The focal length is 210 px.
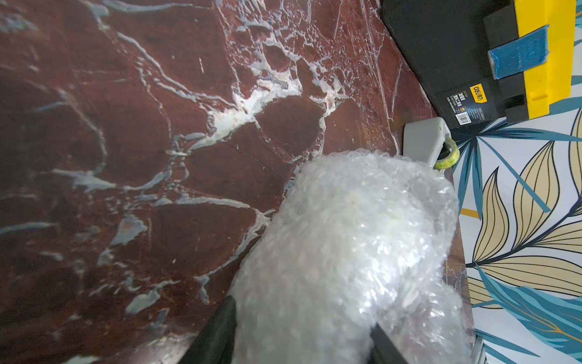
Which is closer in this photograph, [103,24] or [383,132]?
[103,24]

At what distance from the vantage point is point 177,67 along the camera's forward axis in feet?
0.39

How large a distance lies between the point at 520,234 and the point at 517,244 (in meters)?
0.02

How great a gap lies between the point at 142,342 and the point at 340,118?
0.22 metres

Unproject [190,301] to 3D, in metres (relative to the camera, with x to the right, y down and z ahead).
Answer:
(-0.053, 0.058, 0.111)

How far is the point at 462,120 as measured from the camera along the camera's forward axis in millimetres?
468

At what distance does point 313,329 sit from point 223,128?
11.3 centimetres

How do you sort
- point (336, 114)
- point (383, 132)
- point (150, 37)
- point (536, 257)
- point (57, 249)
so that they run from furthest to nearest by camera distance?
point (536, 257) → point (383, 132) → point (336, 114) → point (150, 37) → point (57, 249)

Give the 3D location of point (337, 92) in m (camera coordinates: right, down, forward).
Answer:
(0.048, -0.088, 0.224)

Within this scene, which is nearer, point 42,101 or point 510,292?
point 42,101

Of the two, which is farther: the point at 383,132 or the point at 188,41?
the point at 383,132

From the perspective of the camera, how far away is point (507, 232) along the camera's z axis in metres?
0.49

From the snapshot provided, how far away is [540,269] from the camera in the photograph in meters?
0.45

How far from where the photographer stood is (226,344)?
76 millimetres

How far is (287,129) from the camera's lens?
17.1 centimetres

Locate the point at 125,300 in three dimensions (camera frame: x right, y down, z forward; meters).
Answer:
(-0.074, 0.049, 0.094)

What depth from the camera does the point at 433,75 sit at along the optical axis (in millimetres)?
386

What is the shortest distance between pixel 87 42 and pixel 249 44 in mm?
92

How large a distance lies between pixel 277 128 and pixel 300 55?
0.246 feet

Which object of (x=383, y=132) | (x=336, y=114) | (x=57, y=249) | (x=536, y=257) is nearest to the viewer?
(x=57, y=249)

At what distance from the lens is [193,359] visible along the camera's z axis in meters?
0.06

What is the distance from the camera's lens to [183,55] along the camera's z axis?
123 millimetres

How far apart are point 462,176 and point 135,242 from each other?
675 millimetres
